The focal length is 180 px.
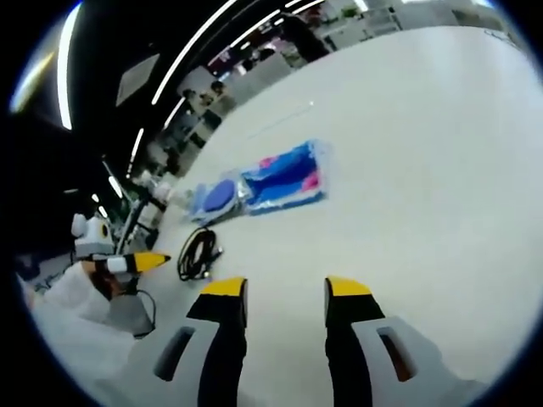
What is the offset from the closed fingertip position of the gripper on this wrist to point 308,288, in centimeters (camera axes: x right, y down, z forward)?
(1.4, 2.8, 2.3)

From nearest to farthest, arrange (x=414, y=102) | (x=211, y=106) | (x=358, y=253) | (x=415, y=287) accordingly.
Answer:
(x=415, y=287), (x=358, y=253), (x=414, y=102), (x=211, y=106)

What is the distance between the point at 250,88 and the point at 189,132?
3.587m

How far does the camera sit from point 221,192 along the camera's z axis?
0.359 m

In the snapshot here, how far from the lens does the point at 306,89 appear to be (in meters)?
0.470

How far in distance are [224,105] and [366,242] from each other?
2.702 meters

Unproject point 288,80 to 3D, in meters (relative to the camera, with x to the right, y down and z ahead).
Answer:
(0.038, -0.542, 0.696)

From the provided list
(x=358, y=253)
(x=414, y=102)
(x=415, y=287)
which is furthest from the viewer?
(x=414, y=102)

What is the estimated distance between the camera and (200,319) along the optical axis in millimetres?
56

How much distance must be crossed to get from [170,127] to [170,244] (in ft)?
14.468

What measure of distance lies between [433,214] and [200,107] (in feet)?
13.363

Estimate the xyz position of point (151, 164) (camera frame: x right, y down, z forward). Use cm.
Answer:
(-335.4, -88.5, 372.7)

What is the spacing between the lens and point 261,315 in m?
0.160

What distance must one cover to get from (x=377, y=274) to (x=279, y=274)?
101mm

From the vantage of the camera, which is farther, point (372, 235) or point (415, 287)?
point (372, 235)

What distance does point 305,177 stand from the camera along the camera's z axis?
235mm

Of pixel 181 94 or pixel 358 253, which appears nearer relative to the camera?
pixel 358 253

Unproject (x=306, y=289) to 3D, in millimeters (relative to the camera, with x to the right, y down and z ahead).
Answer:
(24, 84, 151)

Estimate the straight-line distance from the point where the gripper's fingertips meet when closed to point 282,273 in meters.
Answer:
0.055

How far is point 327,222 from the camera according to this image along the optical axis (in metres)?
0.181

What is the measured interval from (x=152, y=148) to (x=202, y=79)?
84.33 inches

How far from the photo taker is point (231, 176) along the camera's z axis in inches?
14.59

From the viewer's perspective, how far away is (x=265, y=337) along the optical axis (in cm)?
14.0

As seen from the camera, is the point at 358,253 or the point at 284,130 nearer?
the point at 358,253

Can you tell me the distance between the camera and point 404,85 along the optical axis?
217 mm

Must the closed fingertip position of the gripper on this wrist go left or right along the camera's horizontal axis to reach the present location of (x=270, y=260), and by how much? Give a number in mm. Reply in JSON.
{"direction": "left", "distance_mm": 23}

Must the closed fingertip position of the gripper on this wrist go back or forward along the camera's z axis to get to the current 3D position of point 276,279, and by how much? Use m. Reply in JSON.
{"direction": "forward", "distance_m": 0.050}
